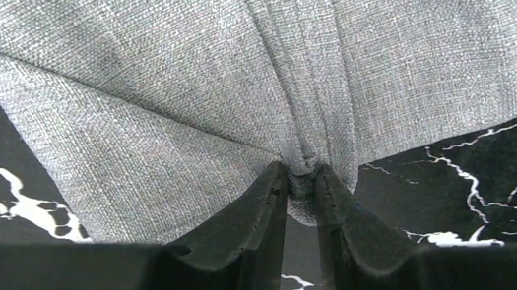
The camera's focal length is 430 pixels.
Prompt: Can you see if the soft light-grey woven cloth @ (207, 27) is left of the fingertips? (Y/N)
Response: Y

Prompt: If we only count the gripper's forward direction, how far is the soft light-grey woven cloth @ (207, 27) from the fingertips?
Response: 1.9 centimetres along the approach axis.

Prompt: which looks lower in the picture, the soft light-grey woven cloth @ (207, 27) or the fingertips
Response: The fingertips are lower in the picture.

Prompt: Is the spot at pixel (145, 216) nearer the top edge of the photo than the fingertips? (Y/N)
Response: N.

